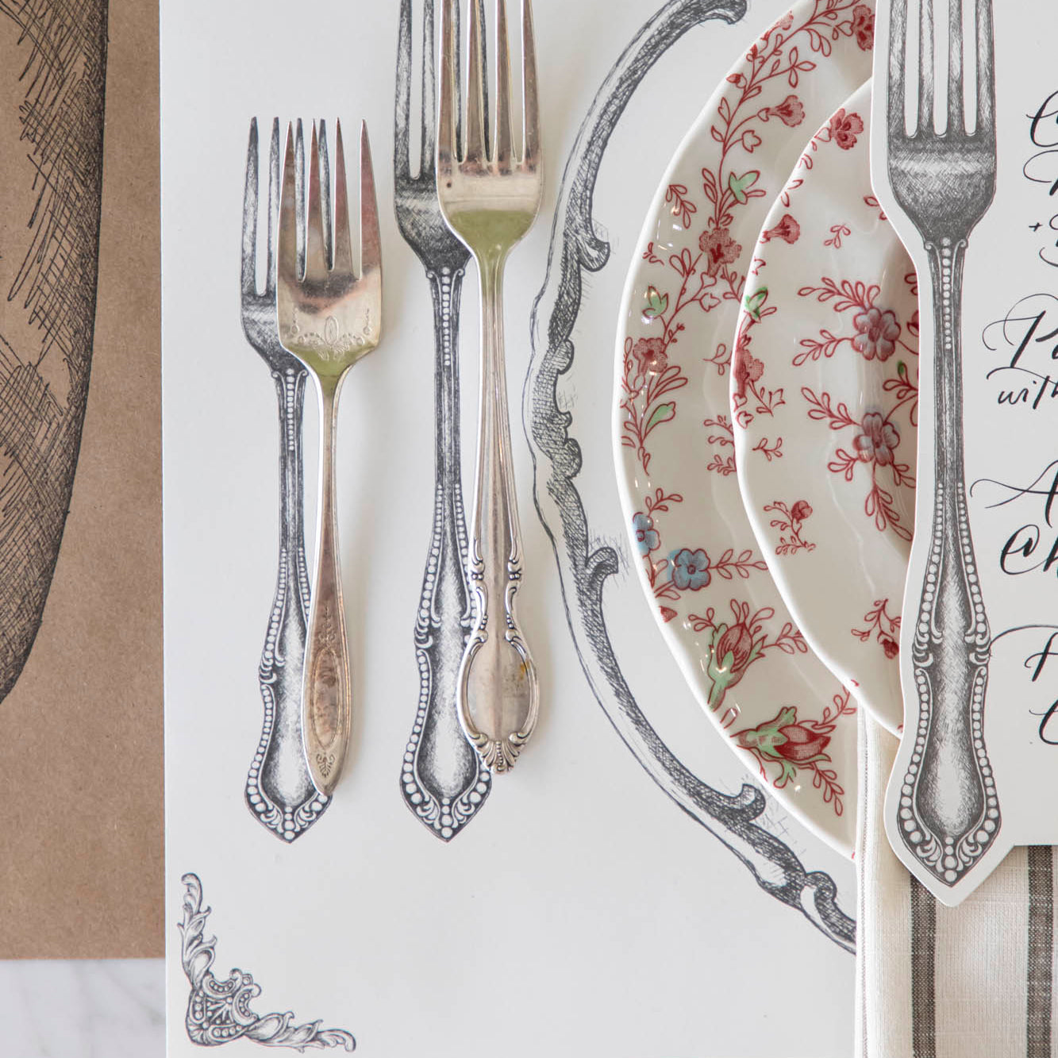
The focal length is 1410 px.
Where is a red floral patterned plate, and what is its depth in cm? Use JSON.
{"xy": [832, 406], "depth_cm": 33.7}
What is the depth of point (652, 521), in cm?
34.8
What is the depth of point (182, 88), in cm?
40.4
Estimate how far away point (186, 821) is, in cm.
39.1
